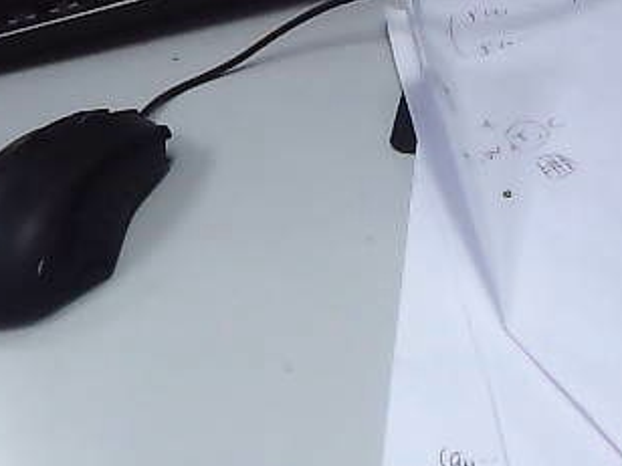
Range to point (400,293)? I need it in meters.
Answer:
approximately 0.305 m
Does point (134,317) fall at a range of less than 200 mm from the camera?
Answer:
no
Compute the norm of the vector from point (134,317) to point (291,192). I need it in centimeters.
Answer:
approximately 8.3 cm
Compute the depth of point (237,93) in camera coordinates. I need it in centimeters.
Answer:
approximately 43.1 cm
